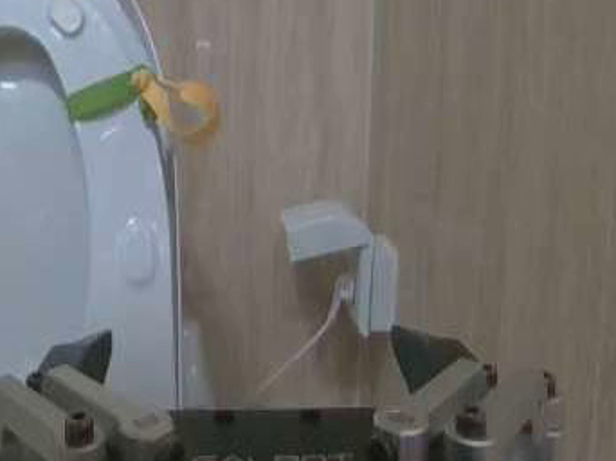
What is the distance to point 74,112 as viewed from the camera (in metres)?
0.584

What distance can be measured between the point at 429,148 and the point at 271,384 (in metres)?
0.434

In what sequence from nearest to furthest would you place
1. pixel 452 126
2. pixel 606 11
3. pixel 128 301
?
1. pixel 606 11
2. pixel 128 301
3. pixel 452 126

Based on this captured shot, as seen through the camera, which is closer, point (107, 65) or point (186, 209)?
point (107, 65)

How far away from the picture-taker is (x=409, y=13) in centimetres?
82.7

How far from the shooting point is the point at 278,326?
3.353 ft

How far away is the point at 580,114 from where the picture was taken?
48.3 centimetres

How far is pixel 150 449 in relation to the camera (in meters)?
0.135

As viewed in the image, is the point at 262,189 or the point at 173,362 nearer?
the point at 173,362

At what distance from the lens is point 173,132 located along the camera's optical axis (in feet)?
1.889

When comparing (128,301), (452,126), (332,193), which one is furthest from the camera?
(332,193)

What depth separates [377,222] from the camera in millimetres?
979

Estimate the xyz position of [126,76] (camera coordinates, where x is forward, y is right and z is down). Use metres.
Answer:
(0.591, -0.192, -0.122)

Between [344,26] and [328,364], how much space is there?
434 millimetres

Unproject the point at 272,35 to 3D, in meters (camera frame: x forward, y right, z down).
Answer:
(0.959, -0.061, -0.245)

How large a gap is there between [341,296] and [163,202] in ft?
1.407

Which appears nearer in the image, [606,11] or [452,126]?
[606,11]

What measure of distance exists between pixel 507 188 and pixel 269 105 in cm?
48.1

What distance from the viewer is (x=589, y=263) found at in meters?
0.478

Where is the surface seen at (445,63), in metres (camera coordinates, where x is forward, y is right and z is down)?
(0.719, 0.162, -0.152)

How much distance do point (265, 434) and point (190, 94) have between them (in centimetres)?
48.8

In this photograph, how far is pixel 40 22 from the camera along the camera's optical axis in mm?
595

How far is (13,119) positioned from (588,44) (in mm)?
568
